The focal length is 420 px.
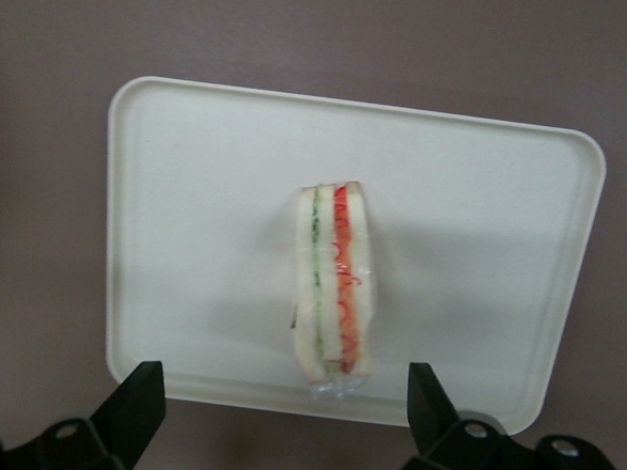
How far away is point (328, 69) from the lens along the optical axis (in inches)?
12.24

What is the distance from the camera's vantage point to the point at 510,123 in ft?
1.013

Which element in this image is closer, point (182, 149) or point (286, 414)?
point (182, 149)

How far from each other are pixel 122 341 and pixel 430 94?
329 millimetres

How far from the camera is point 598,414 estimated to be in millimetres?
364

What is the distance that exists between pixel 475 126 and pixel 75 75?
310 millimetres

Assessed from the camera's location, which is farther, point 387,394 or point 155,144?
point 387,394

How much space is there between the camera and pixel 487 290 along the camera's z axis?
34.3 centimetres

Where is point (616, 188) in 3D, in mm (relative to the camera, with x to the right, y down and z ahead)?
(239, -37, 321)

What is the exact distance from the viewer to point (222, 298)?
0.353 m

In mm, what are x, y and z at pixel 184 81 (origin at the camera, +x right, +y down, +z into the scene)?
(-97, -115, 312)

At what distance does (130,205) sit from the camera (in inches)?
13.31

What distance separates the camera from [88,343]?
36.8 centimetres

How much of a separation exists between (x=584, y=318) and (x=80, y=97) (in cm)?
44.9

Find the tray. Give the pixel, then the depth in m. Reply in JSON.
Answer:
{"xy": [188, 167], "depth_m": 0.330}

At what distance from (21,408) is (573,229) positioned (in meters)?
0.509

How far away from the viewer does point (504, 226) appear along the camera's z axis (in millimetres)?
331
